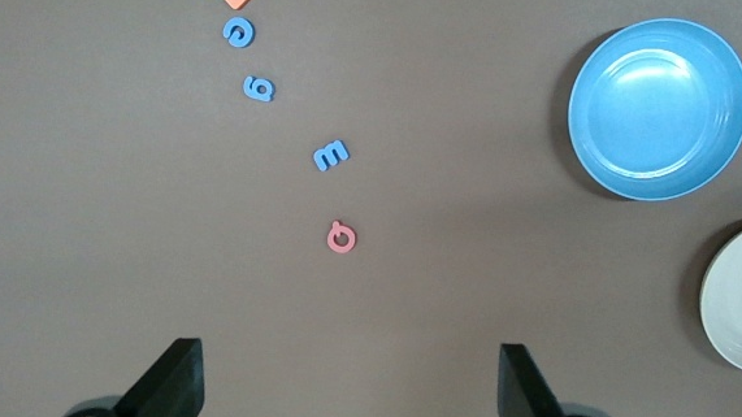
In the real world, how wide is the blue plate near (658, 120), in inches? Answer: Roughly 8 inches.
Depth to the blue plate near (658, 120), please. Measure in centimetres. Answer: Roughly 56 centimetres.
